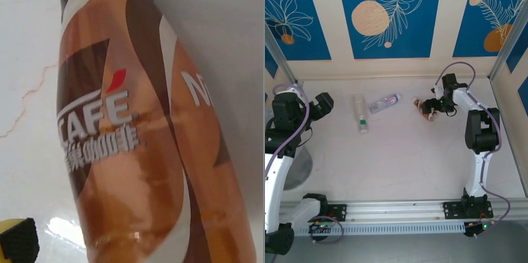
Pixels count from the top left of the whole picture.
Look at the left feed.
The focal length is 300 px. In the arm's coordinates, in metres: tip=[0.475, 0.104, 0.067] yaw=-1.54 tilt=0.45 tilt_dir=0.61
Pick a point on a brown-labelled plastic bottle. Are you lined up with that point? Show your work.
Brown-labelled plastic bottle: pixel (148, 151)
Going straight down, the gripper lands at: (180, 233)
Gap right in the image ≈ -0.009 m
Gap up in the image ≈ 0.027 m
Image right, in the arm's axes = (cos(yaw), sin(yaw)) = (cos(-1.54), sin(-1.54)) = (0.031, -1.000)
Image up, in the arm's axes = (-sin(yaw), cos(yaw)) = (1.000, 0.031)
Move = gap right · image right + gap up · image up = -0.009 · (0.031, -1.000) + 0.027 · (1.000, 0.031) = (0.027, 0.010) m
Target = tip + move = (0.475, 0.104) + (0.027, 0.010) = (0.502, 0.114) m
Length of the move = √(0.027² + 0.010²) = 0.029 m
Lined up (within 0.02 m)? 0.029 ≥ 0.02, so no
